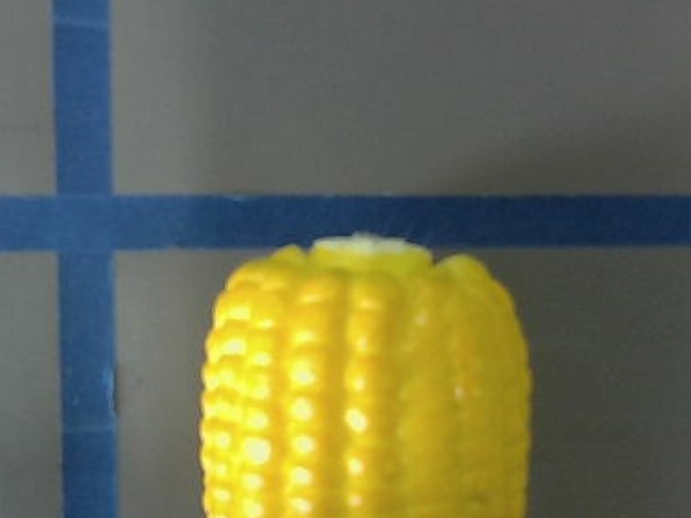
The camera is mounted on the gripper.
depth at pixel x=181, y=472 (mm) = 153
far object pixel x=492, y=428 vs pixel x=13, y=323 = pixel x=13, y=323
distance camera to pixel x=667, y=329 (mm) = 170
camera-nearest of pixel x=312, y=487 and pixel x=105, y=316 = pixel x=312, y=487
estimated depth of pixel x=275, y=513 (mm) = 112
